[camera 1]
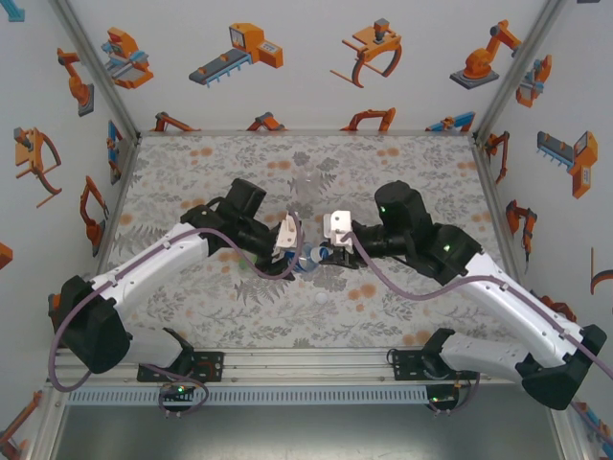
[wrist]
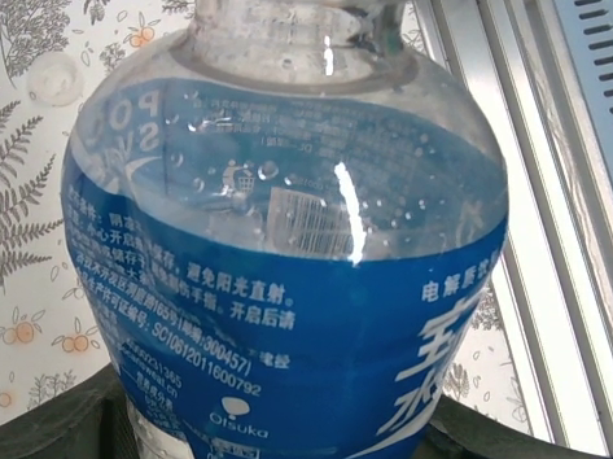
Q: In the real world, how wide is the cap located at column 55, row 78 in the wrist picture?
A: 39 millimetres
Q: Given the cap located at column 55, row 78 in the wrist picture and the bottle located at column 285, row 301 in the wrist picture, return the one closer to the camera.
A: the bottle
